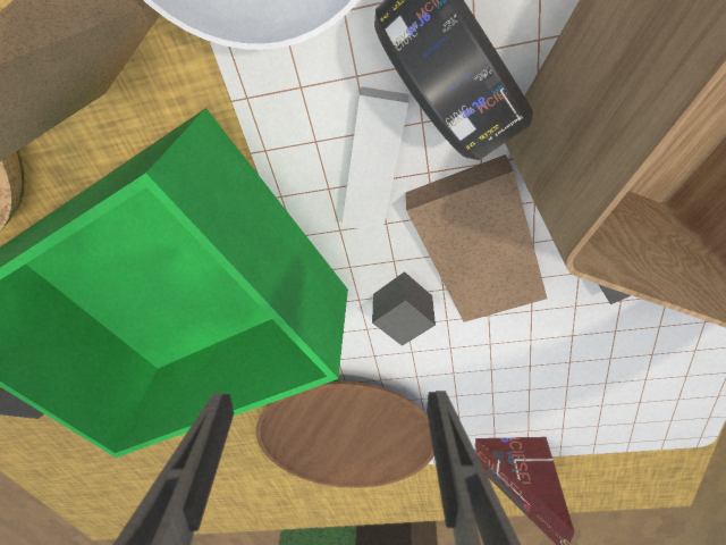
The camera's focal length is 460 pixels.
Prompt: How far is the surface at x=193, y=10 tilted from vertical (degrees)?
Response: ~5°

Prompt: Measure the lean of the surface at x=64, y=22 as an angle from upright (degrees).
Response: ~0°

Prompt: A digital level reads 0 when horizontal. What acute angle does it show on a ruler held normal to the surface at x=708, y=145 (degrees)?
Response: ~88°

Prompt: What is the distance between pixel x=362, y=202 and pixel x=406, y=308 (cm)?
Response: ~8.2 cm

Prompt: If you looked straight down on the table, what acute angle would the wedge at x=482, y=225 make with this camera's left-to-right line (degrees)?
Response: ~65°

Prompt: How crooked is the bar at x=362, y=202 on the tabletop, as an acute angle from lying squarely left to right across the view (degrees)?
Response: ~82°

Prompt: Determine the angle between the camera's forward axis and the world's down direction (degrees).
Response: ~38°

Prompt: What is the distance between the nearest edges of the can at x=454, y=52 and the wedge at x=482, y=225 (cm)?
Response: ~3.2 cm

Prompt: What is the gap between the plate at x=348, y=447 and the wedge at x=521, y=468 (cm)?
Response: ~4.7 cm

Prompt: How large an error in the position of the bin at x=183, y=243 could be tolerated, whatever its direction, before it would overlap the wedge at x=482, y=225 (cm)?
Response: ~7.2 cm

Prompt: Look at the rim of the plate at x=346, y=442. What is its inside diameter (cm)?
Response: ~16.9 cm

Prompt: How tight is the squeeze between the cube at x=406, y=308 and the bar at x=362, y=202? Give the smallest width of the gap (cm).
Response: ~4.8 cm

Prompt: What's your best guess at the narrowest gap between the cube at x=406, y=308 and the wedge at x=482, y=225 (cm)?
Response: ~1.4 cm

